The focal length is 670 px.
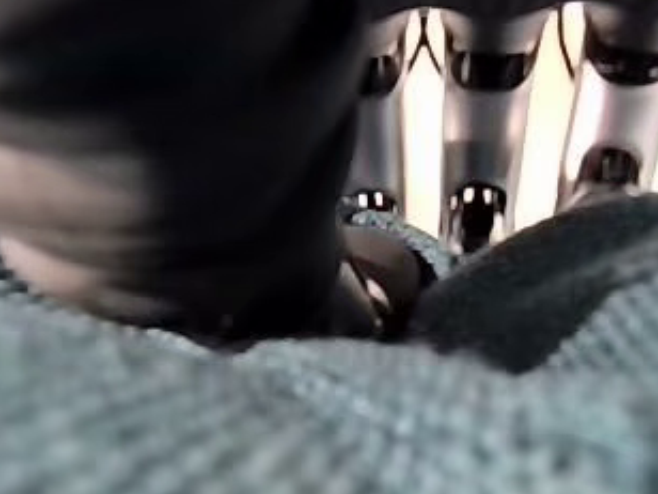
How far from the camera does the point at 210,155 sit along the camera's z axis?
6.5 cm

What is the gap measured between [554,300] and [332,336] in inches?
1.23

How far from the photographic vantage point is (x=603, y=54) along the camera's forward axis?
0.13 meters

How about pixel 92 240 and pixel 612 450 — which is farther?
pixel 92 240

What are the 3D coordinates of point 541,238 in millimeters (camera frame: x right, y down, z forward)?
(28, -1, 88)

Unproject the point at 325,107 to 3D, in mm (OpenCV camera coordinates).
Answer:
(0, -13, 69)

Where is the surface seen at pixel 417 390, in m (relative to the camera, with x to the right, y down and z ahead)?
(0.009, 0.014, 0.062)

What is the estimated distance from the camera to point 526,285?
0.08 m

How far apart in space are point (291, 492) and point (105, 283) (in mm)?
39

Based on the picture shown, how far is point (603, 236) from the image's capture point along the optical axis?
0.08 m

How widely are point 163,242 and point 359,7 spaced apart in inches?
1.18

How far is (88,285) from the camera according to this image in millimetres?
79

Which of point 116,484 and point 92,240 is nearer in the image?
point 116,484

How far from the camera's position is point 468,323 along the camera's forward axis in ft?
0.28

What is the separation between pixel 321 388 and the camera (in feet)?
0.22

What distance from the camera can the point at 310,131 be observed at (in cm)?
6.9

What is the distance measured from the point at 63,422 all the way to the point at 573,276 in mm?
56

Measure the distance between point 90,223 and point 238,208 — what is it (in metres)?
0.01

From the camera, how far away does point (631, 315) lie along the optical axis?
0.07 metres

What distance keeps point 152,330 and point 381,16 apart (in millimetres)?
45
